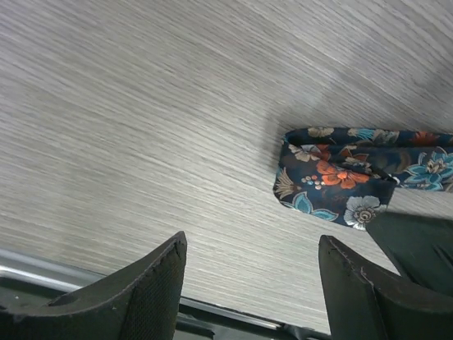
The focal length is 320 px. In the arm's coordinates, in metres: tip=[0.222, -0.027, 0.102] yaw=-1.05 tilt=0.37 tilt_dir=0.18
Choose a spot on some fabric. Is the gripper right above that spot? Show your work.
Fabric: at (340, 174)
Going straight down, the gripper lands at: (240, 158)
Offset right in the picture ≈ 0.058 m
Offset up in the picture ≈ 0.003 m
Picture right, in the arm's axes = (cos(yaw), sin(yaw)) = (cos(-1.05), sin(-1.05)) = (0.498, -0.867)
Picture up, in the arm's axes = (-sin(yaw), cos(yaw)) = (0.867, 0.498)
Move = offset right × picture right + offset up × picture up = 0.058 × (0.498, -0.867) + 0.003 × (0.867, 0.498) = (0.031, -0.049) m
Target = tip + move = (0.222, -0.027) + (0.031, -0.049) = (0.253, -0.076) m
Distance to move = √(0.031² + (-0.049)²) = 0.058 m
Lined up (within 0.02 m)? 0.058 ≥ 0.02, so no
